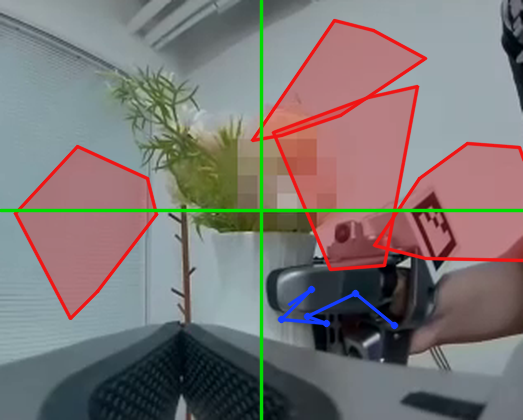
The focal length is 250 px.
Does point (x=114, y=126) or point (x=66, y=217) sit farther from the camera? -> The farther one is point (x=114, y=126).
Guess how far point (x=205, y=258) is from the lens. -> 1.350 metres or so.
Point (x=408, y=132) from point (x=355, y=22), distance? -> Approximately 0.716 metres.
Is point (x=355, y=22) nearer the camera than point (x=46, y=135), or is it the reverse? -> Point (x=46, y=135) is in front.
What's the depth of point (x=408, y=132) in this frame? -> That's 1.123 metres.
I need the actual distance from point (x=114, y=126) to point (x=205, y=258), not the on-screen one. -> About 0.927 metres, straight-line.
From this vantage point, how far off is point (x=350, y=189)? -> Point (x=350, y=189) sits about 1.200 metres away.
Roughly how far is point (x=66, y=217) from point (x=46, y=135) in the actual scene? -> It's about 0.418 metres.
